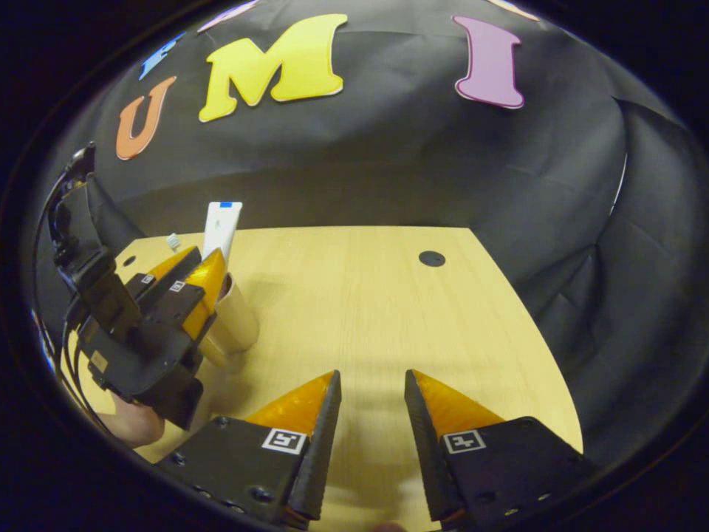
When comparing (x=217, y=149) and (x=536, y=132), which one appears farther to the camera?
(x=217, y=149)

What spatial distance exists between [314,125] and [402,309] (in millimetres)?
408

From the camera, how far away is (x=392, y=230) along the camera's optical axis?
1.722 feet

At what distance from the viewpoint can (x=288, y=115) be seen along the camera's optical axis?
0.381m

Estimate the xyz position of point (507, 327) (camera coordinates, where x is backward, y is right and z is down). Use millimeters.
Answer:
(-282, 214, 93)

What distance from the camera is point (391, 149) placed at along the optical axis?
416 millimetres

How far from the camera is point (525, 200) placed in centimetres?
43.5

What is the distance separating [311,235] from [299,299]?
21.5 centimetres

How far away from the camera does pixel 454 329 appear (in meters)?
0.290

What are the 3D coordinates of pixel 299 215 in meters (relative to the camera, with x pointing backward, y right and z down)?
(-0.538, -0.125, -0.133)

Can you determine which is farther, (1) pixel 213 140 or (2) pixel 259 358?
(1) pixel 213 140

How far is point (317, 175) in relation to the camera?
467 millimetres

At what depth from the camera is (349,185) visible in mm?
479

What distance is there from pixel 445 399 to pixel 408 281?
0.290 meters

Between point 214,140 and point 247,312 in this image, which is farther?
point 214,140

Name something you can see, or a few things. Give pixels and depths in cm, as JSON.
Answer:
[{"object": "table", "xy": [374, 310], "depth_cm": 32.7}, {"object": "cup", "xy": [235, 318], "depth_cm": 25.9}]

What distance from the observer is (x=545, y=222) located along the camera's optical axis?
45.3 cm

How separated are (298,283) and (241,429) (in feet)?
1.080
